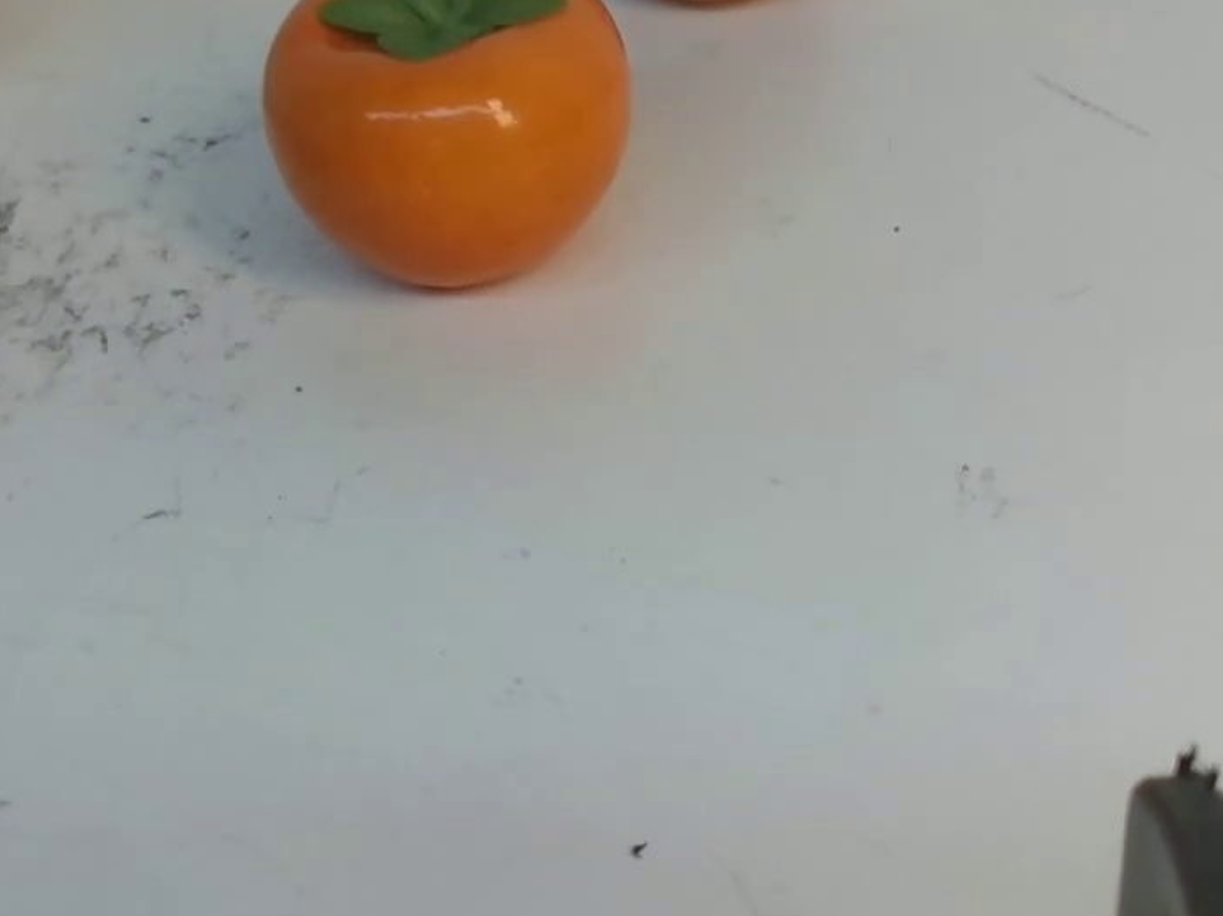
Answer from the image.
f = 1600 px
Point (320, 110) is 5 centimetres above the table.
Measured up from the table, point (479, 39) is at 6 centimetres.
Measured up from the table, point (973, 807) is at 0 centimetres.
